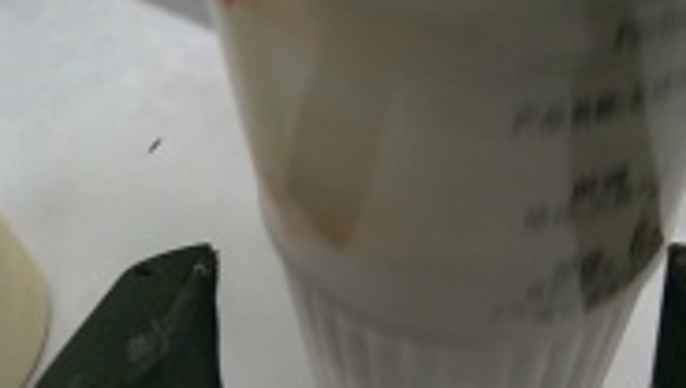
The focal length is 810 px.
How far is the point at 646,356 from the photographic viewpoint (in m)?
0.211

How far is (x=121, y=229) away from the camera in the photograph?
10.01 inches

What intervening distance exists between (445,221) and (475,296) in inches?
0.56

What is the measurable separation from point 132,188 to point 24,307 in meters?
0.058

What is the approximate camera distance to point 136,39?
30.9 centimetres

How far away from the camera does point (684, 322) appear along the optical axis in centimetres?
9.1

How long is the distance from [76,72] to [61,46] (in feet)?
0.058

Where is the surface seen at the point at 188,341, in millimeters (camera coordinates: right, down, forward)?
(-16, 15, 84)

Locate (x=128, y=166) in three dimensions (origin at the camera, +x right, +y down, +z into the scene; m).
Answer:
(-0.070, -0.009, 0.270)

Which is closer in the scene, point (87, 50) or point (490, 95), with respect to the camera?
point (490, 95)

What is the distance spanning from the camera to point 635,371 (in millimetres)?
209

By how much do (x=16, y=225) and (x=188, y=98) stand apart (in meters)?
0.071

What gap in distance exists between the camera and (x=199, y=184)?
0.263m

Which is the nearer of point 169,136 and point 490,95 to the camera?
point 490,95

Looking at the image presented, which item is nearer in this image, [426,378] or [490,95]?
[490,95]

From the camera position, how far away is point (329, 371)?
0.439 ft

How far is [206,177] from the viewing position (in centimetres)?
26.4

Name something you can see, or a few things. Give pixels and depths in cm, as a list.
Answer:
- cream pump bottle [475, 274]: 9.9 cm
